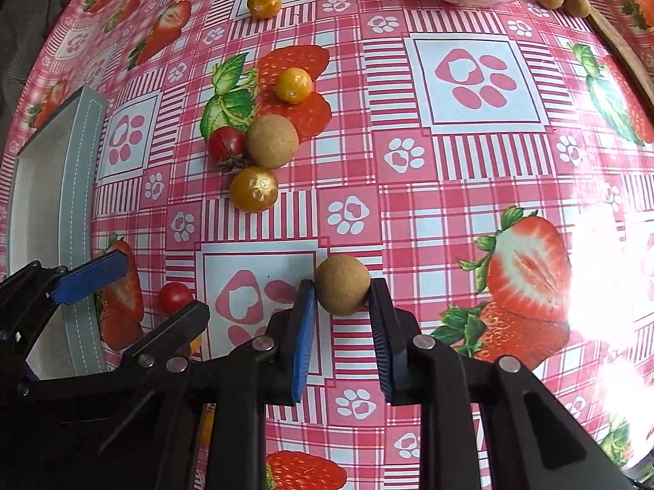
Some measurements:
Is the breadth of the round tan fruit at (x=271, y=139) smaller than 5.7 centimetres?
(a) Yes
(b) No
Answer: a
At what distance from the camera does the red tomato at (x=175, y=294) appear?
(a) 4.5 centimetres
(b) 12.8 centimetres
(c) 7.6 centimetres
Answer: b
